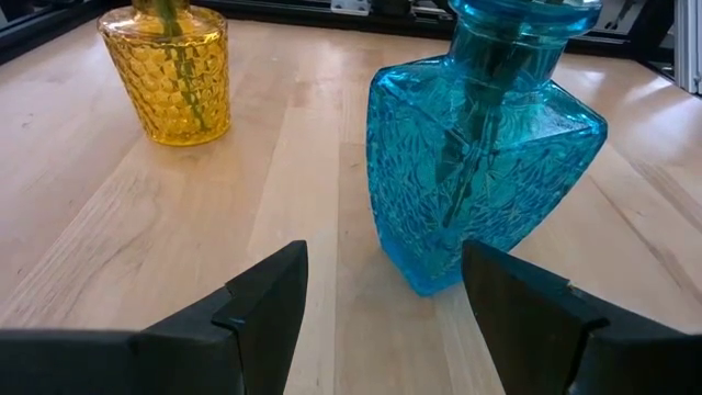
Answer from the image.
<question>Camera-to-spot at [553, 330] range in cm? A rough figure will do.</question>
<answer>From the lens, the spot at [553, 330] is about 7 cm away.</answer>
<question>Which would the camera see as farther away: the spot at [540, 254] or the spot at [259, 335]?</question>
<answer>Comparing the spot at [259, 335] and the spot at [540, 254], the more distant object is the spot at [540, 254].</answer>
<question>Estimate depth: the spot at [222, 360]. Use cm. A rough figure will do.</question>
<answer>From where the picture was taken, the spot at [222, 360] is about 5 cm away.</answer>
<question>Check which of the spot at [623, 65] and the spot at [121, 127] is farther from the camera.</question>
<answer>Of the spot at [623, 65] and the spot at [121, 127], the one sitting further away is the spot at [623, 65].</answer>
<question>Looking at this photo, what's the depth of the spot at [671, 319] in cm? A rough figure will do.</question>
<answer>From the lens, the spot at [671, 319] is about 18 cm away.</answer>
